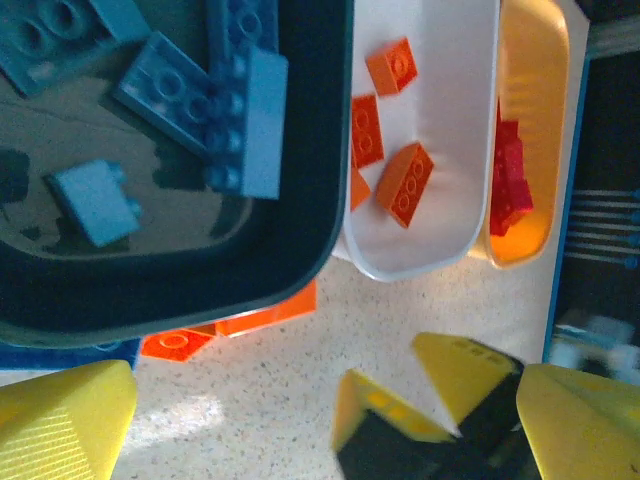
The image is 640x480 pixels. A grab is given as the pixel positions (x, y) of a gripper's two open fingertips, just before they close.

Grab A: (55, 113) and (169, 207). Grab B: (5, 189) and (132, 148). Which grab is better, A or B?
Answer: B

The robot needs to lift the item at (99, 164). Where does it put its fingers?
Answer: [[32, 220], [140, 178]]

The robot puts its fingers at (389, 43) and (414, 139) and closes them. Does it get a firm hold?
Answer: No

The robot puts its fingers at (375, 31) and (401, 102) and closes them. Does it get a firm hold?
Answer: Yes

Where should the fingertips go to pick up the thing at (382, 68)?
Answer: [[373, 15], [403, 117]]

